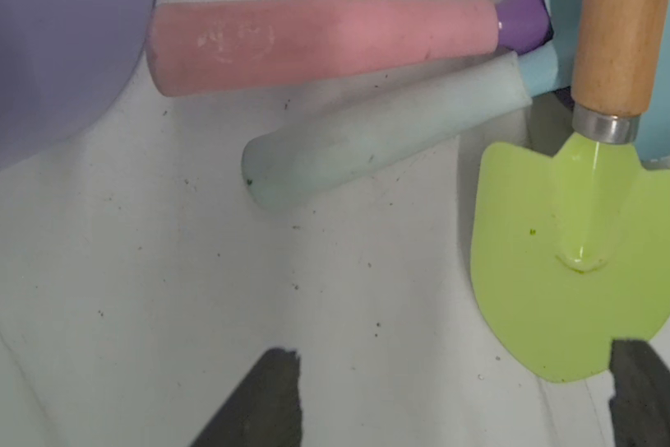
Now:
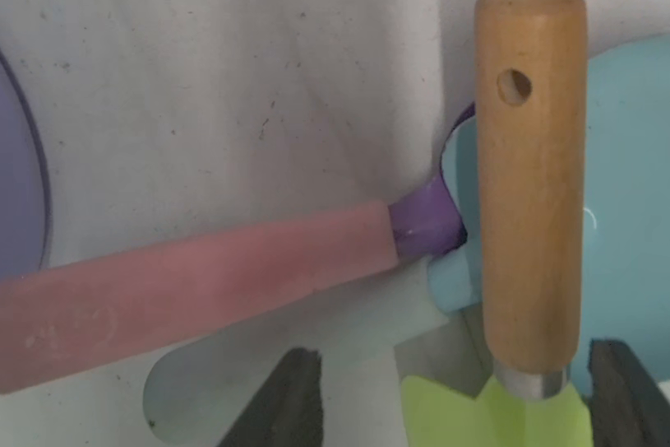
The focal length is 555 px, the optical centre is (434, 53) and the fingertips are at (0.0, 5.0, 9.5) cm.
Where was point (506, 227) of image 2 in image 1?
out of view
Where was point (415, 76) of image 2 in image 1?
out of view
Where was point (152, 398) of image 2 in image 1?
[250, 161]
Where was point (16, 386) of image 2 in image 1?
[178, 88]
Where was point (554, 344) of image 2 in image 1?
[636, 88]
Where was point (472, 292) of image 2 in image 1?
[558, 73]
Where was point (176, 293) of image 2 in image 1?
[323, 27]
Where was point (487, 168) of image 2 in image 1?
out of view
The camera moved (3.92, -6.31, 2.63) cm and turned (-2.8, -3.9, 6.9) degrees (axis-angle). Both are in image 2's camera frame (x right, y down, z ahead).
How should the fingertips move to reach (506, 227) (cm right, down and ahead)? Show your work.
Same point in image 1: out of view, so can't triangulate
Estimated depth ~ 11.2 cm
Right of the camera ~ 1.4 cm
Down from the camera ~ 3.3 cm
From the fingertips = (right, down, depth) - fingertips = (1.4, 3.3, 11.2) - (0.0, 5.0, 9.5) = (1.4, -1.7, 1.7) cm
Would the fingertips close on that exact spot? no
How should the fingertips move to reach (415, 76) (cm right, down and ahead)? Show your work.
Same point in image 1: out of view, so can't triangulate
Estimated depth ~ 15.3 cm
Right of the camera = (x - centre x) * depth / focal length = (415 - 434) * 15.3 / 555 = -0.5 cm
Down from the camera = (y - centre y) * depth / focal length = (76 - 53) * 15.3 / 555 = 0.6 cm
From the fingertips = (right, down, depth) - fingertips = (-0.5, 0.6, 15.3) - (0.0, 5.0, 9.5) = (-0.5, -4.4, 5.8) cm
Would the fingertips close on that exact spot? no
